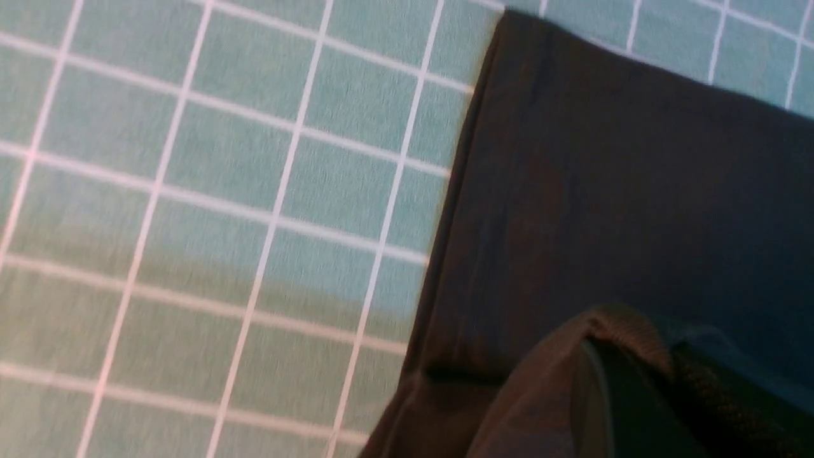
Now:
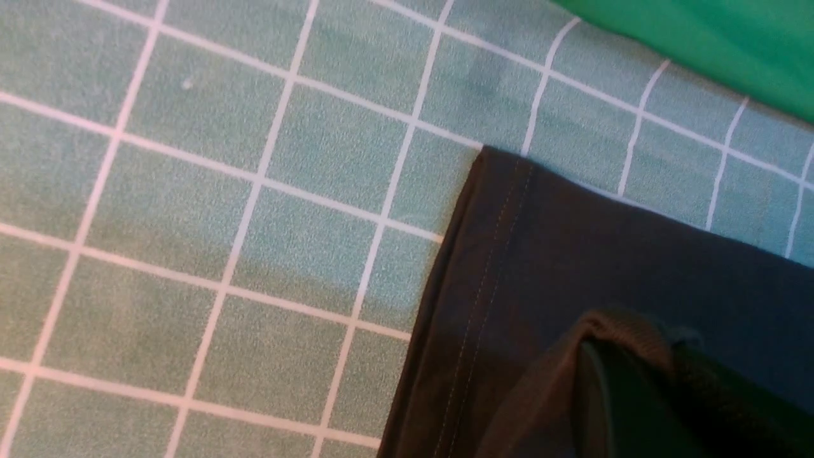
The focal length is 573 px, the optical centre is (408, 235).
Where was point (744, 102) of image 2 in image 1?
out of view
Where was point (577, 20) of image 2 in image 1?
out of view
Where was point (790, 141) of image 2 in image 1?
[786, 3]
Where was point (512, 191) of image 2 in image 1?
[531, 46]
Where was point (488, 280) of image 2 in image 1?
[513, 122]
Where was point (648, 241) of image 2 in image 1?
[655, 90]
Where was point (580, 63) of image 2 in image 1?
out of view
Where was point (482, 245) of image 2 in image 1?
[506, 93]
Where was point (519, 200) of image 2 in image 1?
[537, 54]
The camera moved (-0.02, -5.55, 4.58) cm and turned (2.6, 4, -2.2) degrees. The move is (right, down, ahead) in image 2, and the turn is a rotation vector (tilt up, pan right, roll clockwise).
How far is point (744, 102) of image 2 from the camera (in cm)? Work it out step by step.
In image 1: out of view, so can't triangulate
Depth by eye ≈ 26.3 cm
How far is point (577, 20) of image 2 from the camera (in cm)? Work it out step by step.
In image 1: out of view, so can't triangulate
Depth by eye ≈ 23.8 cm
